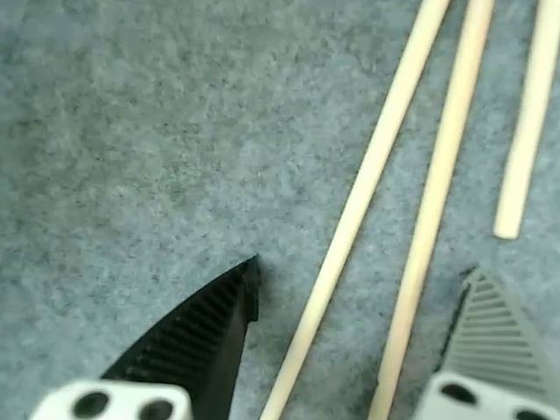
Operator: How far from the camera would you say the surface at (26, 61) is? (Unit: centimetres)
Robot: The camera is 11 cm from the surface at (26, 61).
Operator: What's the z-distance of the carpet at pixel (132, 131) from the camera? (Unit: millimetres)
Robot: Roughly 108 mm.
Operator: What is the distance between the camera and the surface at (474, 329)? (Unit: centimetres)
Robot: It's about 9 cm away.
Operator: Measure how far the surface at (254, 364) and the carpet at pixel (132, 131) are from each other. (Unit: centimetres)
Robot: Best guess: 8 cm.
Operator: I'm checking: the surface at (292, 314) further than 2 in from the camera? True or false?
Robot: true
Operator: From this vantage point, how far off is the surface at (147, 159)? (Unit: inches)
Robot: I'd say 4 in.
